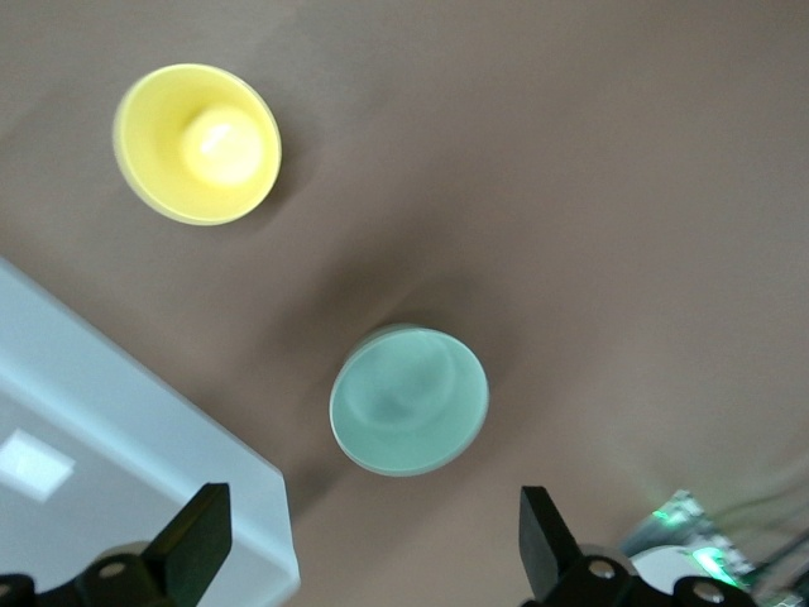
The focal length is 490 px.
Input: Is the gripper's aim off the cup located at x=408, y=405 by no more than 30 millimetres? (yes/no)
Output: No
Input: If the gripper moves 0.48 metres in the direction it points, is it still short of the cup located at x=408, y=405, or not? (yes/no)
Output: No
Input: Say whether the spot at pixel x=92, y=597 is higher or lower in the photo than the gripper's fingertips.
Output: Lower
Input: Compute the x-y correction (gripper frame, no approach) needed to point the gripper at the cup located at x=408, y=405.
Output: 10 millimetres to the right and 41 millimetres down
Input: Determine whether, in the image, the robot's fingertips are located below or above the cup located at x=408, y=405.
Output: Below
